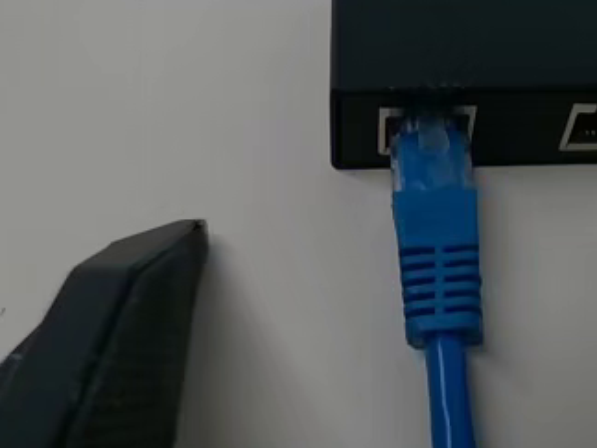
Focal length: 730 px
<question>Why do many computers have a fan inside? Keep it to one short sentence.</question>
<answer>The fan moves air to keep the parts from overheating.</answer>
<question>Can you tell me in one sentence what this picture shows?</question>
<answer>A blue network cable sits at a port on a black box against a plain pale surface, with a dark gripper finger at the lower left.</answer>
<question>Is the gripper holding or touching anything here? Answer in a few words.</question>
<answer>Nothing that can be seen.</answer>
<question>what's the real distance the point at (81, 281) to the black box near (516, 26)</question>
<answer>~0.067 meters</answer>
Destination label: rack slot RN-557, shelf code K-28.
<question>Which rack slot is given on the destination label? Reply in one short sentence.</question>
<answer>The rack slot is RN-557.</answer>
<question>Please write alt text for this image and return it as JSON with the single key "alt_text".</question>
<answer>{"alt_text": "Blue network cable at a port of a black device on a pale surface, with part of a dark gripper at the lower left"}</answer>
